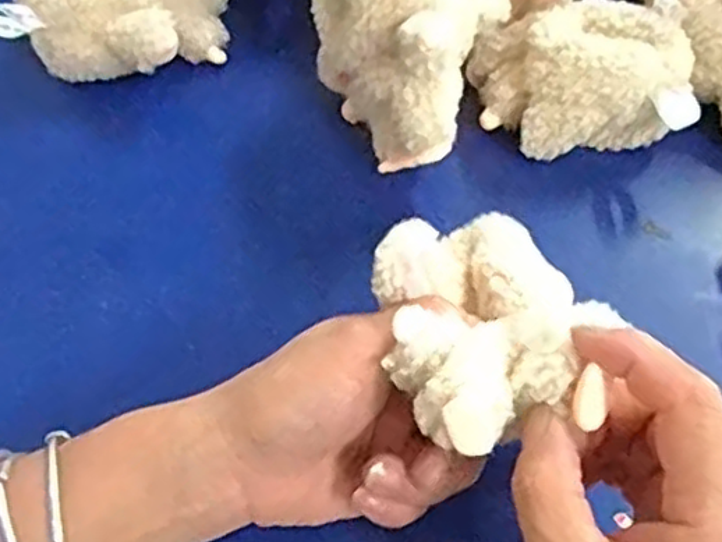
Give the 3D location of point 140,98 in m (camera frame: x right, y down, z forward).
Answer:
(-0.126, -0.099, 0.503)

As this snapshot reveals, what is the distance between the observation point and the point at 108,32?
477 mm

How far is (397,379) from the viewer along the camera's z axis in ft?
0.964

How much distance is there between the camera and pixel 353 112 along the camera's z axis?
0.478m

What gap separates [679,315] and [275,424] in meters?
0.221

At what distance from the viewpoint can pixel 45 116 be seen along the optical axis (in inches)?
19.60

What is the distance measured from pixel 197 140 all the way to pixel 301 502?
0.778 ft

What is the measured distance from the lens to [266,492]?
1.045ft

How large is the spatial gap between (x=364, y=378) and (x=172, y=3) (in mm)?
287

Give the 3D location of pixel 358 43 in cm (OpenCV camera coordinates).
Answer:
(0.0, -11.1, 42.4)

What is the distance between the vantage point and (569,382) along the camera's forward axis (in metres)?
0.270

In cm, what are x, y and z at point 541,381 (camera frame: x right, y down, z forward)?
(5.9, 3.6, 27.4)

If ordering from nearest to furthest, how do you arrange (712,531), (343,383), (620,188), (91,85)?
(712,531) → (343,383) → (620,188) → (91,85)

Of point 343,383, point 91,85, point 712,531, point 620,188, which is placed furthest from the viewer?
point 91,85

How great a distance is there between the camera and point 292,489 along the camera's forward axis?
12.69 inches

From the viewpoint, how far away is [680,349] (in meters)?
0.404

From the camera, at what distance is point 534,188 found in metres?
0.455

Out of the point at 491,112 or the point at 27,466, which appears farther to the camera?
the point at 491,112

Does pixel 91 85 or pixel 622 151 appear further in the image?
pixel 91 85

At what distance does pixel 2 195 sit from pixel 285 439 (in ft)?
0.853

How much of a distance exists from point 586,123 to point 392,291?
180 mm

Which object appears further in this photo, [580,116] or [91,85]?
[91,85]

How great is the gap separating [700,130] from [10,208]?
37.5cm
